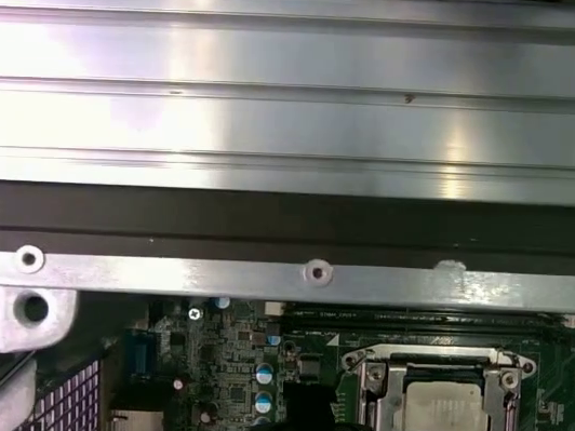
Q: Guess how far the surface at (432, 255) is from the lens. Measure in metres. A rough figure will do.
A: roughly 0.07 m
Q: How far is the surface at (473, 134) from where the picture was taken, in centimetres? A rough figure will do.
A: roughly 26 cm
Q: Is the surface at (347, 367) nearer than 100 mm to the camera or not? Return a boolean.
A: false
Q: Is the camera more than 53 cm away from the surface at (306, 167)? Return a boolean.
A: false
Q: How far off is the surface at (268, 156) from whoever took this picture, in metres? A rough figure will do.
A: roughly 0.26 m
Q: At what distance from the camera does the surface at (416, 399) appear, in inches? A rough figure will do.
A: roughly 9 in
